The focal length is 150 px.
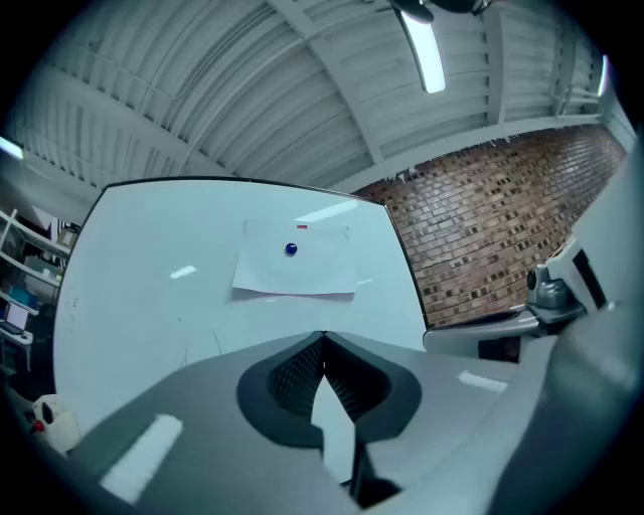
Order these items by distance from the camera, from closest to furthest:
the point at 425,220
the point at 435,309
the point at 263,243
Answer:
the point at 263,243, the point at 435,309, the point at 425,220

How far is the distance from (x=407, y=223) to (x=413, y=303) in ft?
2.778

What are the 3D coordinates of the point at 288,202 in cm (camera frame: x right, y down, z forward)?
(-10.1, -16.3, 43.1)

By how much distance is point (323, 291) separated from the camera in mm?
339

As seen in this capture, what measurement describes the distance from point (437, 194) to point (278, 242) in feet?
4.171

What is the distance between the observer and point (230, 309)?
261mm

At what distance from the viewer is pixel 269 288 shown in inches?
12.01

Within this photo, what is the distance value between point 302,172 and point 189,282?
1696 millimetres

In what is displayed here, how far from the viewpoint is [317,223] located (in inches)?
16.79

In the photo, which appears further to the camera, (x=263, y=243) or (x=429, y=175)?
(x=429, y=175)

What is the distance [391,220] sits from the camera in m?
0.569

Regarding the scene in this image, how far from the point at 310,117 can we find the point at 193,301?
1.610 m

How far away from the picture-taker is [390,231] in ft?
1.732

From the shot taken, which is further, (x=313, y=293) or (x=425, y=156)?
(x=425, y=156)

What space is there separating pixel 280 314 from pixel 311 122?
160.6 cm

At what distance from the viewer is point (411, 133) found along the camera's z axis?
120.5cm

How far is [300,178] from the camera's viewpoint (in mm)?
1671

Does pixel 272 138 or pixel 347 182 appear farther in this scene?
pixel 347 182

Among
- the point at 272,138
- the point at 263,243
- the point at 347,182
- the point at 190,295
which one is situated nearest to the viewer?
the point at 190,295

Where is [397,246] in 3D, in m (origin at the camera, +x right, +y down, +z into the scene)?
(0.267, -0.037, 0.503)

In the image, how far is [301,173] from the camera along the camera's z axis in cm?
161.1

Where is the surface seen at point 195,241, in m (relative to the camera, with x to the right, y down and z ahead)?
(-0.292, -0.036, 0.291)

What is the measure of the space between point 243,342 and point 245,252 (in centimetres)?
18.9
